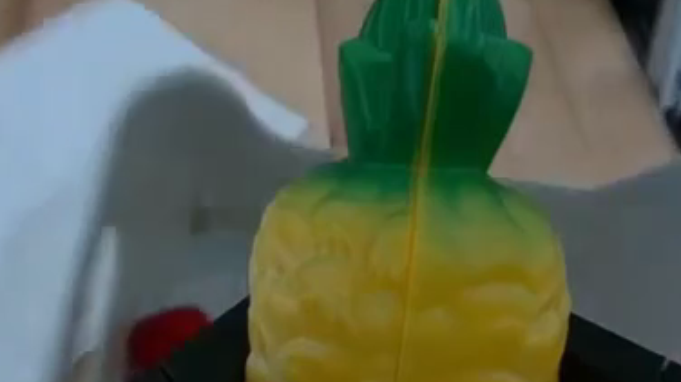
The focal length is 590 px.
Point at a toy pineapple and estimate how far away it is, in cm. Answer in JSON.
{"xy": [406, 332], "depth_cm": 6.8}
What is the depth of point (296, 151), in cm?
18.0
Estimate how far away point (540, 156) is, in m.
0.289
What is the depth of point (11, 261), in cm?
19.3
